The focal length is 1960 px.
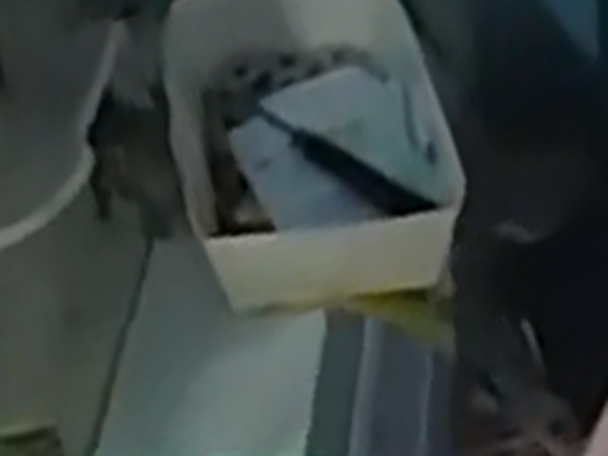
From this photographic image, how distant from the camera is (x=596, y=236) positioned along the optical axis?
3.257 feet

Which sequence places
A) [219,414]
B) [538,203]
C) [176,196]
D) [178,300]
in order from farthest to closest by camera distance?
[538,203], [176,196], [178,300], [219,414]

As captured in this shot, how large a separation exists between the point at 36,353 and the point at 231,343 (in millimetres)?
101

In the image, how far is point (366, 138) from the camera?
755 millimetres

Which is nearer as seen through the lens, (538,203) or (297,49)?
(297,49)

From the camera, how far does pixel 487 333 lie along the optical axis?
939 mm

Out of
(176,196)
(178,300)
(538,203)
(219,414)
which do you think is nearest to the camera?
(219,414)

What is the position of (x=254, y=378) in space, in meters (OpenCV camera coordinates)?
(-0.016, 0.050, 0.658)

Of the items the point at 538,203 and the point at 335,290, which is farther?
the point at 538,203

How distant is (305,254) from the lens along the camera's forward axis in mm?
683

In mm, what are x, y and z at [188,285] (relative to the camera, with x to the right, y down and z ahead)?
(-42, 21, 720)

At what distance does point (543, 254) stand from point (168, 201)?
0.261 meters

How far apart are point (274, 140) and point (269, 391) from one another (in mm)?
151

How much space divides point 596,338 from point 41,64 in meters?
0.371

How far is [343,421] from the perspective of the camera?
2.054 ft

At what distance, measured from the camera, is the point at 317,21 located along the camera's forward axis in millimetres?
863

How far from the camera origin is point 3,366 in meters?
0.727

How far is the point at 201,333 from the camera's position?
2.261 ft

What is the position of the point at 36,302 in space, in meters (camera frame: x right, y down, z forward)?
(-0.097, 0.027, 0.721)

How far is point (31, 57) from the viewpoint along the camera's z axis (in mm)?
682

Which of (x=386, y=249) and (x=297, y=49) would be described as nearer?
(x=386, y=249)

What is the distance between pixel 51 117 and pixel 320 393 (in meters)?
0.166

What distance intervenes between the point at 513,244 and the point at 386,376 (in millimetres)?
419
